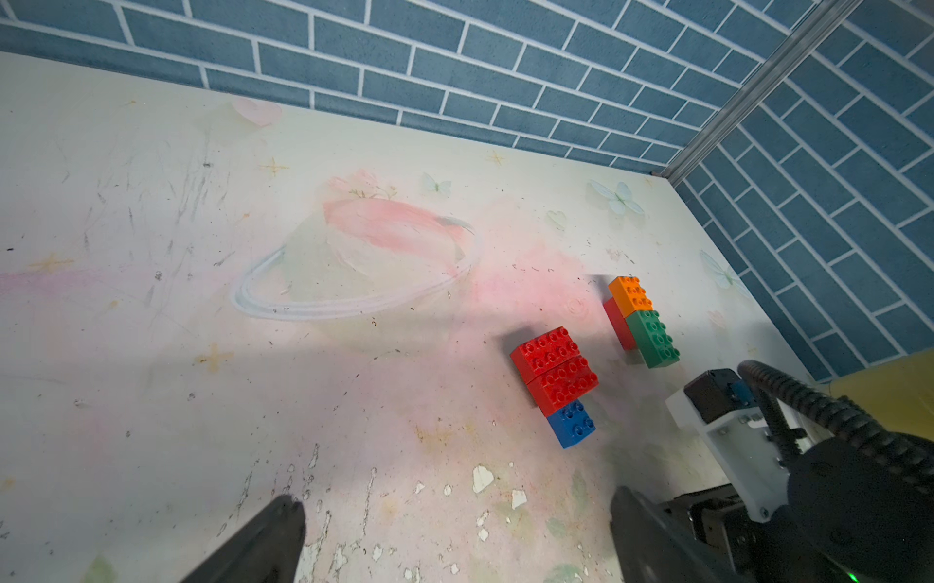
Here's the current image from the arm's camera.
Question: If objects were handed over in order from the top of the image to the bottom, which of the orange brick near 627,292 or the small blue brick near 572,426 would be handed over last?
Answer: the small blue brick

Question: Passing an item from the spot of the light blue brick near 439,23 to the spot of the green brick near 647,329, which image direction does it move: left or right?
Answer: right

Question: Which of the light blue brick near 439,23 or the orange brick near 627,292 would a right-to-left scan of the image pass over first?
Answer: the orange brick

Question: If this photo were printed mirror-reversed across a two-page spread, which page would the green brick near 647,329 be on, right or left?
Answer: left

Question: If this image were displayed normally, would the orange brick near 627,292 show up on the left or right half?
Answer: right

